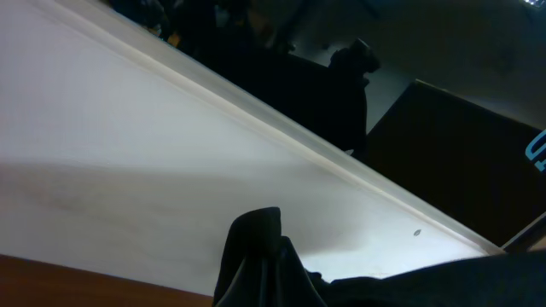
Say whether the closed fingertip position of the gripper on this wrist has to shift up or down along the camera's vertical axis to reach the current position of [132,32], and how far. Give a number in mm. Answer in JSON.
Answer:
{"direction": "up", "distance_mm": 174}

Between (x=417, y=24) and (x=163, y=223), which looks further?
(x=417, y=24)

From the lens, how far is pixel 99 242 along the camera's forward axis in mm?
433

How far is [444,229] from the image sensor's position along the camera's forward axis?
65.7 cm

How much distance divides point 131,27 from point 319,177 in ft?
1.135

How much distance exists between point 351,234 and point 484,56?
138.3cm

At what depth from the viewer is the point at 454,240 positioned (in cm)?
69.4

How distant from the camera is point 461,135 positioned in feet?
3.692

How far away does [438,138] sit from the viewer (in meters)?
1.174

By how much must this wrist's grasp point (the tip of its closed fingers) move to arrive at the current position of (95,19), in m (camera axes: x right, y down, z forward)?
(-0.190, -0.179, 0.198)

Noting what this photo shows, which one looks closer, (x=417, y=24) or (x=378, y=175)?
(x=378, y=175)

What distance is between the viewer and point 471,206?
1.000 meters

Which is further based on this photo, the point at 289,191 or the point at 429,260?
the point at 429,260

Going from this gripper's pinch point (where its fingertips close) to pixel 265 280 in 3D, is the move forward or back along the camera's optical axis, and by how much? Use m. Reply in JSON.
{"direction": "back", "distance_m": 0.028}

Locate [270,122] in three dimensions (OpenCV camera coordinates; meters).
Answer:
(-0.006, -0.047, 0.409)

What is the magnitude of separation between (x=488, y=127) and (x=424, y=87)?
0.337 metres

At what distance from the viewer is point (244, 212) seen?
18.73 inches

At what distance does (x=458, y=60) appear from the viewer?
4.485 ft

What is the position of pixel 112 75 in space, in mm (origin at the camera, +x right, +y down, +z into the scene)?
(-188, -92, 319)

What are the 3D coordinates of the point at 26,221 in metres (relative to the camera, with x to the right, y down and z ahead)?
(-0.348, 0.094, 0.384)

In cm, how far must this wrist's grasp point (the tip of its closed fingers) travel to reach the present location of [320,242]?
50.6

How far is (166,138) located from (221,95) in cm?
9.4

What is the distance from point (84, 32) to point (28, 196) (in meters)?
0.237

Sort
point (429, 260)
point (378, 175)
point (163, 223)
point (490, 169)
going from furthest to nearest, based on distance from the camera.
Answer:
point (490, 169) → point (429, 260) → point (378, 175) → point (163, 223)

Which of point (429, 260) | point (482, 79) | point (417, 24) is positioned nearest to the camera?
point (429, 260)

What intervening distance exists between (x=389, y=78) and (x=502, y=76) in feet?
2.246

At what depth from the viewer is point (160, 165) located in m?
0.392
